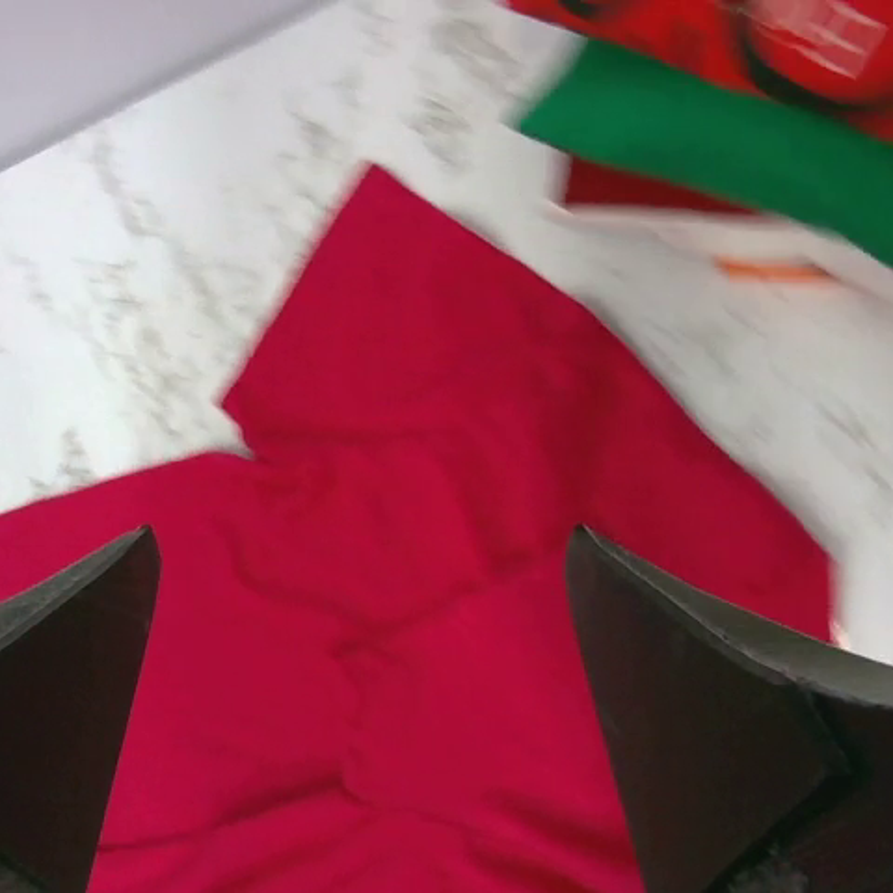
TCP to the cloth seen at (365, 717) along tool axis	6.0 cm.
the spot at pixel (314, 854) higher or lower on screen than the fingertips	Lower.
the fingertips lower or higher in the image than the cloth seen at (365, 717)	Higher.
